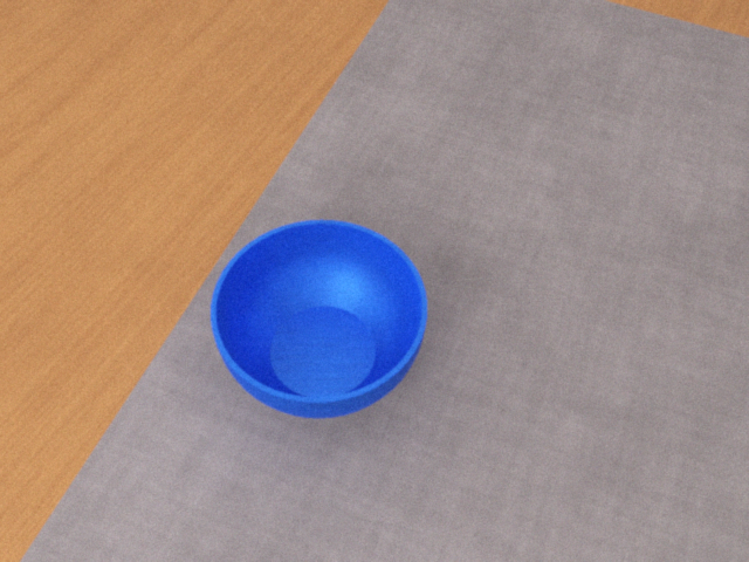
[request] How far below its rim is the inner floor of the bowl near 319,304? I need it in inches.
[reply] 1.8 in
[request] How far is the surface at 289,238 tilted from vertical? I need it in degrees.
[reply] 3°
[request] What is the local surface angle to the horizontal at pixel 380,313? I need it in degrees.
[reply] 44°
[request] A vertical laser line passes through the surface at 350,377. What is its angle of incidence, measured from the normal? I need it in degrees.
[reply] 0°
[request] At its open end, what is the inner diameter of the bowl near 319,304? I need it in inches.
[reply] 3.9 in
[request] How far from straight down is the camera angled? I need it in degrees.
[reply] 35°
